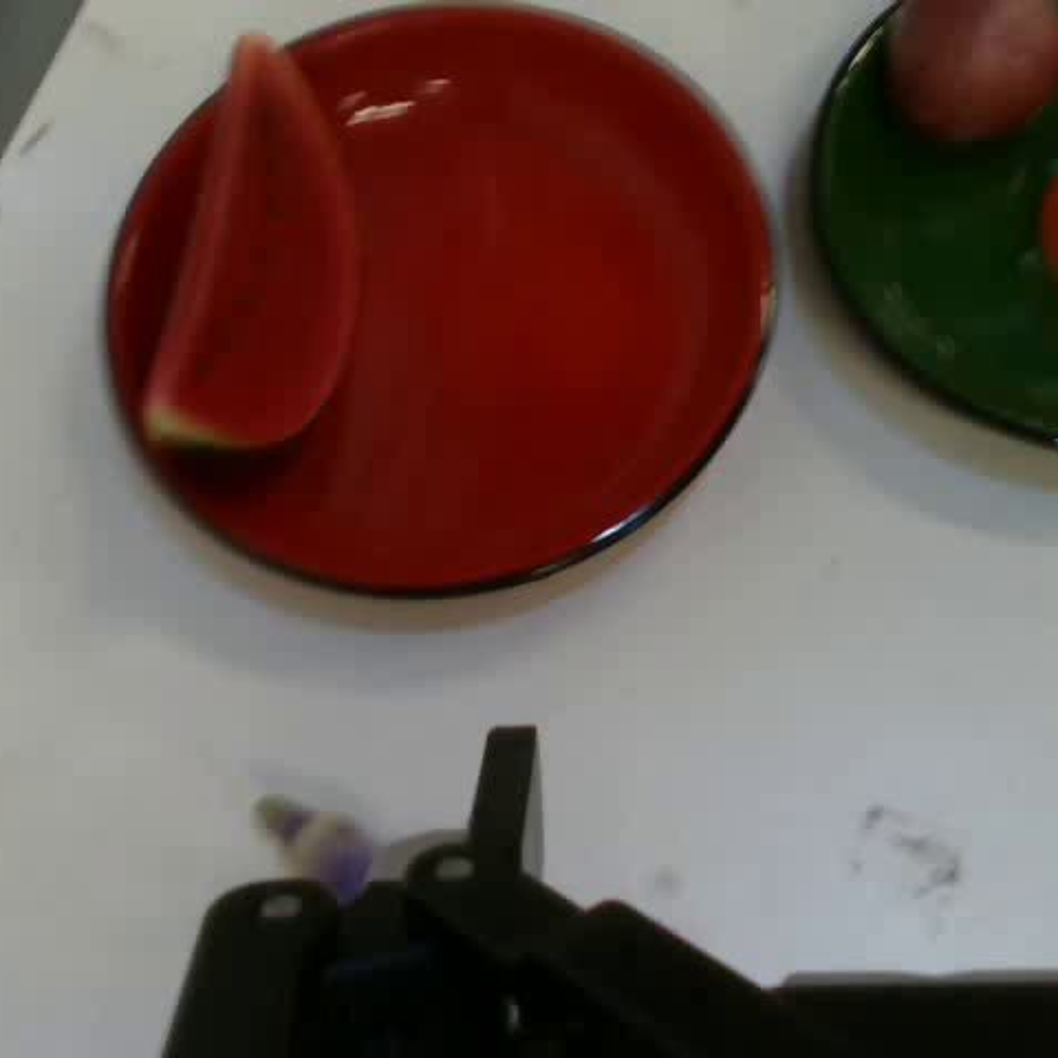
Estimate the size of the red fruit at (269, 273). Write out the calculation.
Physical size ≈ 12.9 cm
Endpoints: (228, 446), (313, 96)
Apparent size = √((313 − 228)² + (446 − 96)²) = 360 px
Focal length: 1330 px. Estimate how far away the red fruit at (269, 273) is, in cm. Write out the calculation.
Depth = focal length × physical size ÷ apparent size = 1330 × 12.9 ÷ 360 = 47.7 cm
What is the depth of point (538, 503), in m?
0.48
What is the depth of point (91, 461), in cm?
50.6
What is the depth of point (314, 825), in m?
0.45
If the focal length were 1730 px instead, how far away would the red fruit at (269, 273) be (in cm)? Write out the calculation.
Depth = focal length × physical size ÷ apparent size = 1730 × 12.9 ÷ 360 = 62.0 cm
